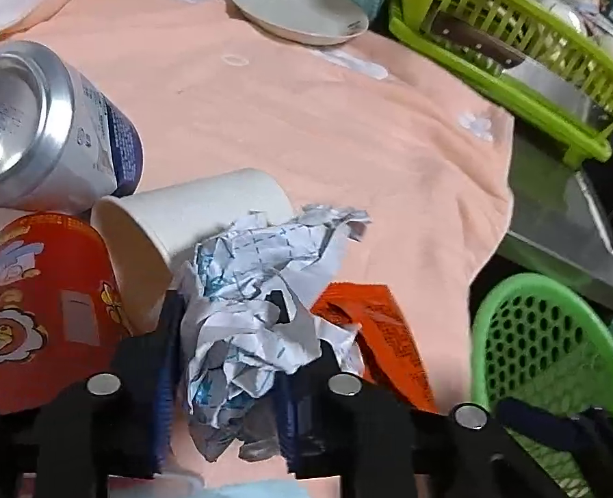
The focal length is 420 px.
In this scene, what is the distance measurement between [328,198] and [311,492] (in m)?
0.192

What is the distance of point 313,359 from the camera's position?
9.3cm

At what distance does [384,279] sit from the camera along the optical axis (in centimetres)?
26.9

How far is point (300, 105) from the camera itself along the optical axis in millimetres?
358

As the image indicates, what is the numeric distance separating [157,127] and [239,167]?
6.8 cm

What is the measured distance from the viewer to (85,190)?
149 mm

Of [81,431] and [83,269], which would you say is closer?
[81,431]

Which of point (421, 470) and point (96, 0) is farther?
point (96, 0)

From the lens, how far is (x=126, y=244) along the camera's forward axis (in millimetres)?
157

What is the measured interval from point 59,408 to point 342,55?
491mm

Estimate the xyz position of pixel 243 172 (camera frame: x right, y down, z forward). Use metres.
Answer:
(-0.032, -0.039, 0.214)

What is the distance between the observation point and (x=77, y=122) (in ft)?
0.418

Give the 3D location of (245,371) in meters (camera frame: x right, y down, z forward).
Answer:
(-0.013, 0.027, 0.091)

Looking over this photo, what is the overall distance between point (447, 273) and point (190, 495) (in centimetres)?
22.0

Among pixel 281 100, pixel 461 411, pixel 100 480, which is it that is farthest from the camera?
pixel 281 100

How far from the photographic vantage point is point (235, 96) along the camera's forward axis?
335 millimetres

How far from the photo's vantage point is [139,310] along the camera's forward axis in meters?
0.156

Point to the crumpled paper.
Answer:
(263, 302)
